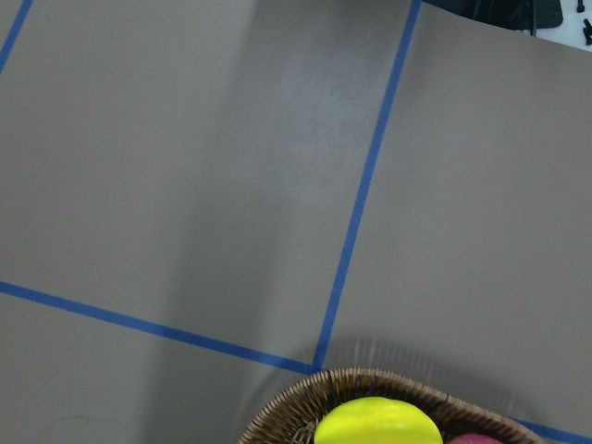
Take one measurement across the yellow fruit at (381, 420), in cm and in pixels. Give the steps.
Actual size ≈ 9.1 cm
Endpoints: (322, 420), (431, 420)
Size in the image = 431 - 322 = 109 px
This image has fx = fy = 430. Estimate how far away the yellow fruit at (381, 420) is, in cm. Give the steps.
Depth = focal length · actual size / size in the image = 430 · 9.1 / 109 = 35.9 cm
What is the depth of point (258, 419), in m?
0.367
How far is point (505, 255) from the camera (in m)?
0.430
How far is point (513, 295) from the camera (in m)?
0.424
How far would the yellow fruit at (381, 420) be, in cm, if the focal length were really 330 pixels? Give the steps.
Depth = focal length · actual size / size in the image = 330 · 9.1 / 109 = 27.6 cm
